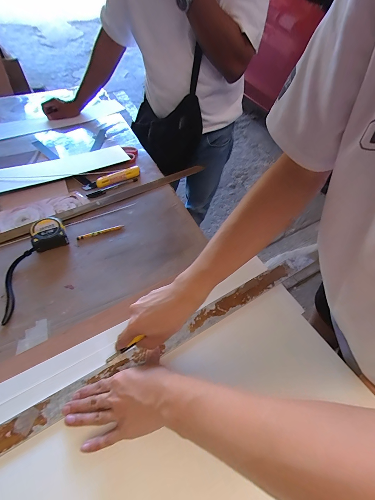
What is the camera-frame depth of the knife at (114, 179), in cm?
66.0
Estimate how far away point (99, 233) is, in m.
0.555
